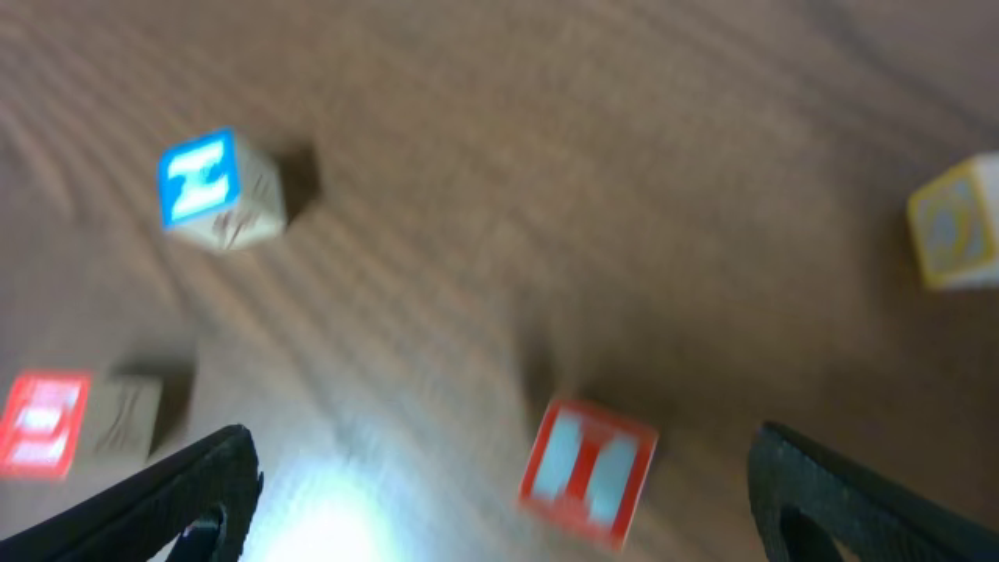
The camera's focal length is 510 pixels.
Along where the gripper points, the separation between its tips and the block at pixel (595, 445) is 3.2 centimetres.
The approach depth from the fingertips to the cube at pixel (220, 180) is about 10.1 centimetres.
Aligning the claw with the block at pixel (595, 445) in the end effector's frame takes 2.7 centimetres to the right and 2.5 centimetres down.
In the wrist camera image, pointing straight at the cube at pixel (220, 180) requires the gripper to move up.
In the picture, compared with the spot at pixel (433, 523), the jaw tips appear higher.
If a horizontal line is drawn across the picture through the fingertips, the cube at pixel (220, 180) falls above it.
